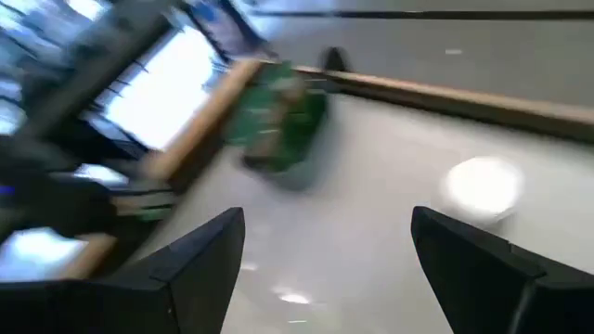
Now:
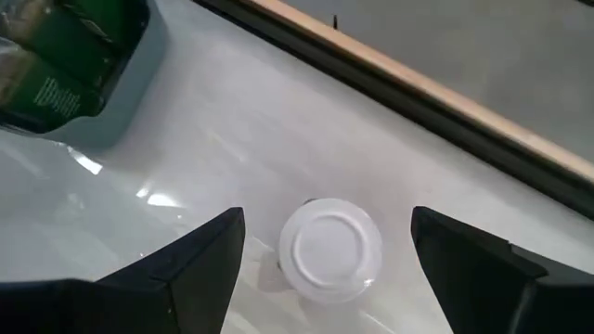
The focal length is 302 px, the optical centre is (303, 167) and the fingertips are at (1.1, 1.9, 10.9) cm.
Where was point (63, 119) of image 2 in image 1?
[288, 166]
